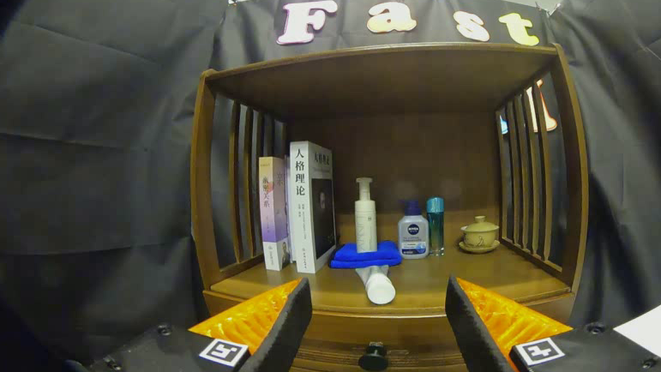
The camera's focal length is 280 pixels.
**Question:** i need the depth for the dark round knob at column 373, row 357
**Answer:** roughly 0.288 metres

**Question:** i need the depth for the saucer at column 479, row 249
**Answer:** roughly 0.494 metres

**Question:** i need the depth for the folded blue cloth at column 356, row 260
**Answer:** roughly 0.513 metres

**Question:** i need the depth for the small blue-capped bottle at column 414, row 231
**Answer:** roughly 0.530 metres

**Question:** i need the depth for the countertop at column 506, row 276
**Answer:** roughly 0.361 metres

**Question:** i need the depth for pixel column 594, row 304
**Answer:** roughly 0.606 metres

